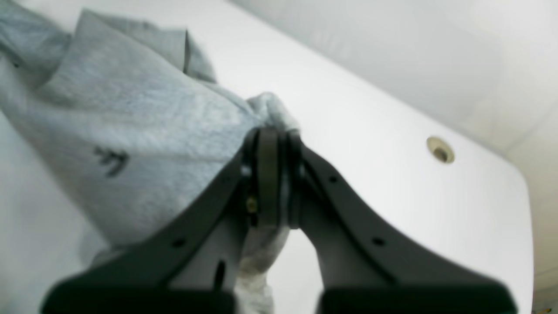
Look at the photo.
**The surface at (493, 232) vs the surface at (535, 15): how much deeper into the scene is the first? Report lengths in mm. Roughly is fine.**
61 mm more distance.

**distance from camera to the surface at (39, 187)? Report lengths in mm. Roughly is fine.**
Around 268 mm.

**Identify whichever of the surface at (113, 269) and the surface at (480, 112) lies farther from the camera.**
The more distant is the surface at (480, 112).

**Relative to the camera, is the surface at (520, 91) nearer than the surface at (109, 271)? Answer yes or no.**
No

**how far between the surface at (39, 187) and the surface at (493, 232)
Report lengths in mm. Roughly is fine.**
It comes to 696 mm.

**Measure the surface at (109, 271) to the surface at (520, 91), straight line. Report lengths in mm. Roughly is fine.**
Around 665 mm, point to point.

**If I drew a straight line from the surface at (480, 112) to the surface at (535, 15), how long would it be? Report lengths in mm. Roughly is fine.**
I get 193 mm.

